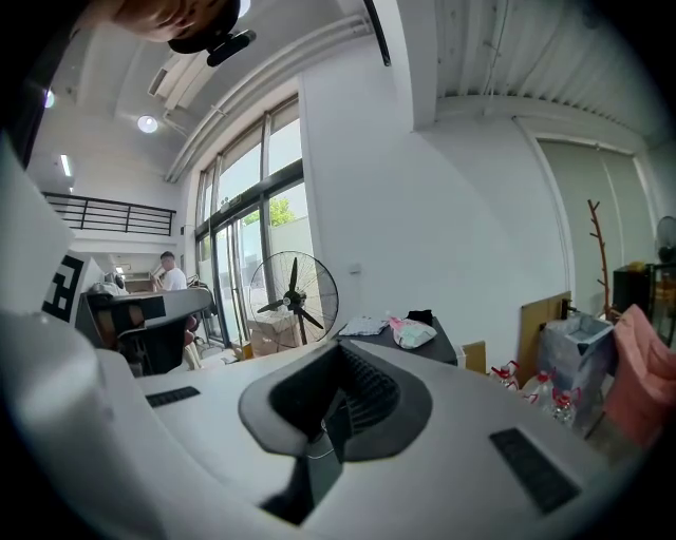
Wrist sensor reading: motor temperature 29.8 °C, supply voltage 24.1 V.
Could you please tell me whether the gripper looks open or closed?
I'm afraid I can't tell for certain from this view whether the gripper is open or closed.
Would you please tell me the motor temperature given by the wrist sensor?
The motor temperature is 29.8 °C.
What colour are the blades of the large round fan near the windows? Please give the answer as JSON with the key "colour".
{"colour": "black"}
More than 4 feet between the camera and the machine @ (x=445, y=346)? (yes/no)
No.
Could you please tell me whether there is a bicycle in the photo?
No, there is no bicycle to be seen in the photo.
